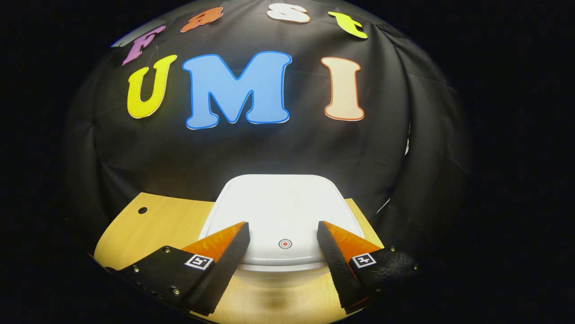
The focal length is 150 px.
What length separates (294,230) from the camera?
0.538 ft

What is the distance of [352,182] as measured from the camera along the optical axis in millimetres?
603

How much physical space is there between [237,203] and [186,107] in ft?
1.347

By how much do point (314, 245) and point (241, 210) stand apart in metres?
0.117

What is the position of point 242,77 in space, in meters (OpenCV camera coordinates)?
(-0.129, -0.310, 0.351)

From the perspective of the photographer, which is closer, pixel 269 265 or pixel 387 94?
pixel 269 265

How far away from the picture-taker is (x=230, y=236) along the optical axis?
0.376 ft

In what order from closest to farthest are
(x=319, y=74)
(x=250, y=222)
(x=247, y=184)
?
(x=250, y=222) → (x=247, y=184) → (x=319, y=74)

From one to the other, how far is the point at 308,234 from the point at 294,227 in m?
0.022

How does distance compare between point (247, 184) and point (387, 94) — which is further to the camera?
point (387, 94)

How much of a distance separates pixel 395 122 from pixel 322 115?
0.360m

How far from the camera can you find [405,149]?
49.8cm

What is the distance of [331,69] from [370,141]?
14.34 inches

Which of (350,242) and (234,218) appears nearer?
(350,242)

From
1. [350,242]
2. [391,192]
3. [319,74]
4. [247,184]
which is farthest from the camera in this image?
[391,192]

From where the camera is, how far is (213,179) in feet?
1.628

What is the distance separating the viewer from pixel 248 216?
18.5 centimetres

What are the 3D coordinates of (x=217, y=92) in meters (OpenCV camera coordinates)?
(-0.208, -0.258, 0.359)

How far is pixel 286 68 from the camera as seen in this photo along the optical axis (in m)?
0.358

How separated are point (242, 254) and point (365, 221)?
56.7cm

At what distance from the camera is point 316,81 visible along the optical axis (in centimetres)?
39.0

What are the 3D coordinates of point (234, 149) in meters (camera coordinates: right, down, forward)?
(-0.165, -0.061, 0.459)

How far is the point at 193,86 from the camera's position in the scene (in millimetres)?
327
